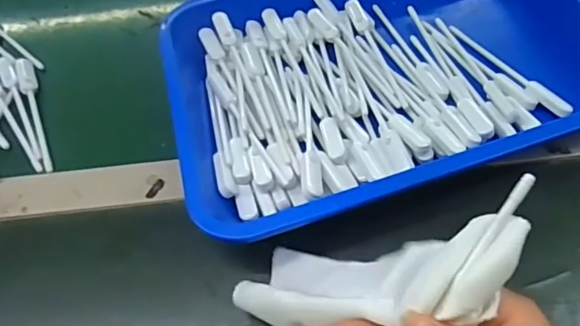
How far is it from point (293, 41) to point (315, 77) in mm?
50

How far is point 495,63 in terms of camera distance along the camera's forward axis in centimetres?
44.0

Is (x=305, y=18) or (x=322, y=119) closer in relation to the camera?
(x=322, y=119)

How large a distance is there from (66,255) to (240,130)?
162mm

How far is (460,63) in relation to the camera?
0.439m

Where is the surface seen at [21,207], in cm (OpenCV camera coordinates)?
(-21.4, 3.6, 45.3)

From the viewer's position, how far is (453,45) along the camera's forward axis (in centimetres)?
45.5

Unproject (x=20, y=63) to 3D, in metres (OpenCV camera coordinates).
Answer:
(-0.260, -0.098, 0.549)

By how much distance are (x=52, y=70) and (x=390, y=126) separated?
34.9 cm

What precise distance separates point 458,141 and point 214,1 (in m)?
0.267

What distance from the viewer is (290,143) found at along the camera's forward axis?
1.367ft

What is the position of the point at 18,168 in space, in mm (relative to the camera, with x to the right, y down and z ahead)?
(-228, 4, 479)

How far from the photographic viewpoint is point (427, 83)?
0.432 meters

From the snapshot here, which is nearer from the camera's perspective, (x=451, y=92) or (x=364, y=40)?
(x=451, y=92)

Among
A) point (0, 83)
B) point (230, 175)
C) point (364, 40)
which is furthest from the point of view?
point (0, 83)

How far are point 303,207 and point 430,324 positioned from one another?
14.8cm

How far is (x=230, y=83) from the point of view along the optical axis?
1.502 feet

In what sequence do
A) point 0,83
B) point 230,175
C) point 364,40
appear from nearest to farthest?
point 230,175 < point 364,40 < point 0,83

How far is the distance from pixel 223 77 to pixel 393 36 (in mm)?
165

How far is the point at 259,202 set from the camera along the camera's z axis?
397 mm

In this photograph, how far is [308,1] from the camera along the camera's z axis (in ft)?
1.675

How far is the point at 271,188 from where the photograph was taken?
399 mm

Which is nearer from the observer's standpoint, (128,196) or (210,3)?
(128,196)
